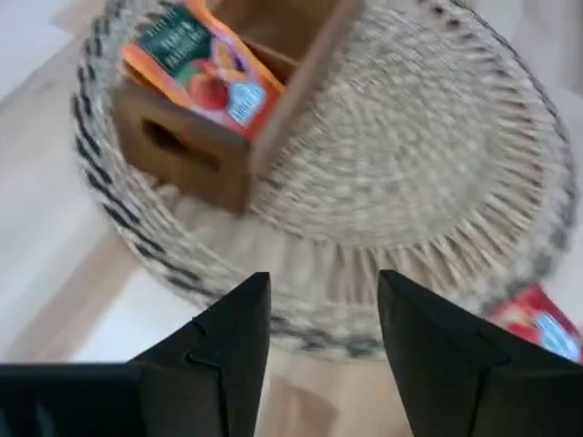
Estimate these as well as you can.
Q1. Put a dot at the midpoint of the orange tea sachet at column 190, row 56 and the red sachet at column 530, row 317: is the red sachet at column 530, row 317 to the dot's right or left? Format: JSON
A1. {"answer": "right"}

Q2. If the red sachet at column 530, row 317 tows the orange tea sachet at column 190, row 56 behind it, which way is the pair heading in the image, left or right? Format: JSON
A2. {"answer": "right"}

